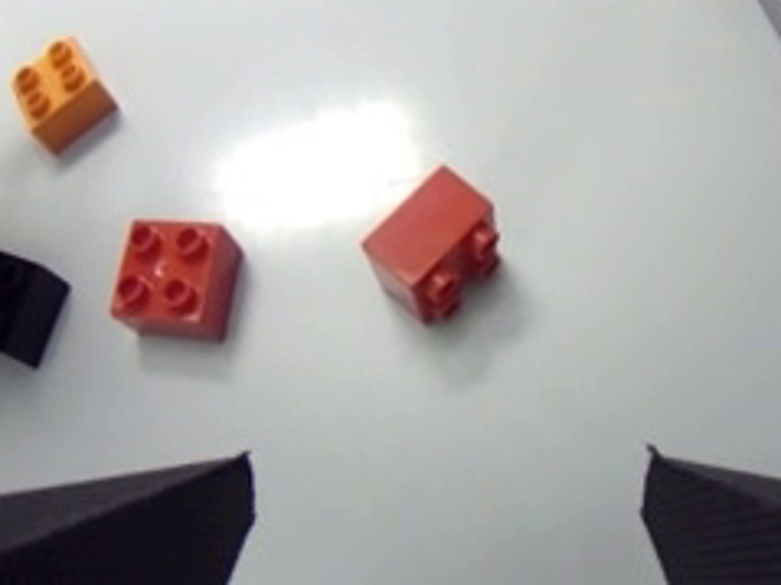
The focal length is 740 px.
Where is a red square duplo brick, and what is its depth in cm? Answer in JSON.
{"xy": [429, 243], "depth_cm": 19.1}
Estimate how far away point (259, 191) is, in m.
0.236
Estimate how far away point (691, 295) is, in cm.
21.1
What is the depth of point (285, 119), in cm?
24.6
